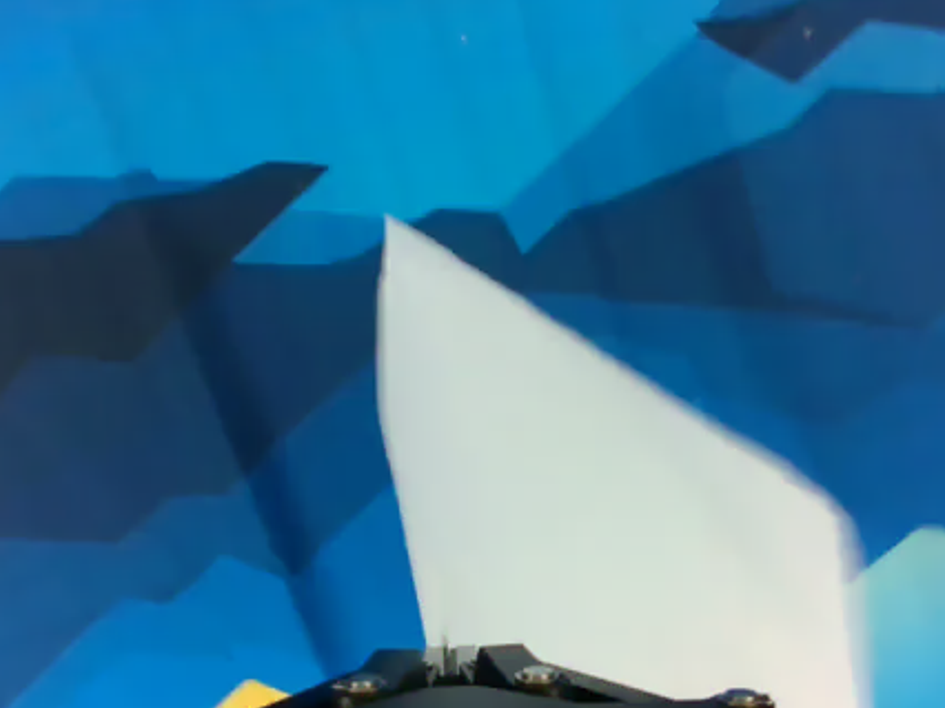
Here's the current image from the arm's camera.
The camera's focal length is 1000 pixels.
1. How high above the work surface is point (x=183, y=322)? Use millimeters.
0 millimeters
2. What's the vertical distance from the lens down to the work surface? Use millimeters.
454 millimeters
